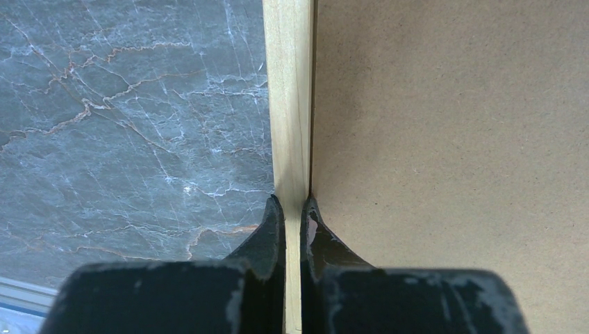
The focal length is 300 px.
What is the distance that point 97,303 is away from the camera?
1.23 inches

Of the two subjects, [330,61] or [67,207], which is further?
[67,207]

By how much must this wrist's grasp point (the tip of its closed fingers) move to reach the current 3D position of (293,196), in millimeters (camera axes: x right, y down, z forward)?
(-1, -6, -19)

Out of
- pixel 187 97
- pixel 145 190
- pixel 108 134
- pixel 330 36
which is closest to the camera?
pixel 330 36

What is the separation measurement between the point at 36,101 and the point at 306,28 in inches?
5.71

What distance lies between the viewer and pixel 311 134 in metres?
0.136

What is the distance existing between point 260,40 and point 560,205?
5.94 inches

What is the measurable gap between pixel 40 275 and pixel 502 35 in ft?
1.243

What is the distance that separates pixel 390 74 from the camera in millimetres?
114

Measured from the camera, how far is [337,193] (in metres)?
0.154

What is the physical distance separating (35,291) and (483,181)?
15.68 inches

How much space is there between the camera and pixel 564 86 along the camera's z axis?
10.6 centimetres

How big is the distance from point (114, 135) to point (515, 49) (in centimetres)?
18.1

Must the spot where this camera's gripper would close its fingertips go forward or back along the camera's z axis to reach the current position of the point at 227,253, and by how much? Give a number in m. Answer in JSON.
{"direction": "forward", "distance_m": 0.054}

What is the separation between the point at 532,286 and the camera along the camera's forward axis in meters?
0.171

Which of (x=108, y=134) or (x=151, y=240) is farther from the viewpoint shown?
(x=151, y=240)

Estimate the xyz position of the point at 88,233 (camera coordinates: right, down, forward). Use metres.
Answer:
(-0.154, 0.048, 0.217)

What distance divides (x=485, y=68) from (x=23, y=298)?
1.465ft

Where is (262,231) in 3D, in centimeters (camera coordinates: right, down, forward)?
(-1.2, 2.1, 10.0)

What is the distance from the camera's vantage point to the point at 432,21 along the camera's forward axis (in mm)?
101

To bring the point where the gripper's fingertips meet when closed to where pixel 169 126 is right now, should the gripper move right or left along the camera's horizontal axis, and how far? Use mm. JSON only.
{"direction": "left", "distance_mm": 61}

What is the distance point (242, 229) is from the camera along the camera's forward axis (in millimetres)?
184

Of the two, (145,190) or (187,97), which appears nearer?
(187,97)

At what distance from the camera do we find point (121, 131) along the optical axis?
153 mm

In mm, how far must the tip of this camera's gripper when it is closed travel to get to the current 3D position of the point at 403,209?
55

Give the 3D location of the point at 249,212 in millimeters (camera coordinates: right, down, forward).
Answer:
(-29, 26, 174)

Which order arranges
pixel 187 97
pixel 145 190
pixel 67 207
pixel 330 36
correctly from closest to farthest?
pixel 330 36 < pixel 187 97 < pixel 145 190 < pixel 67 207
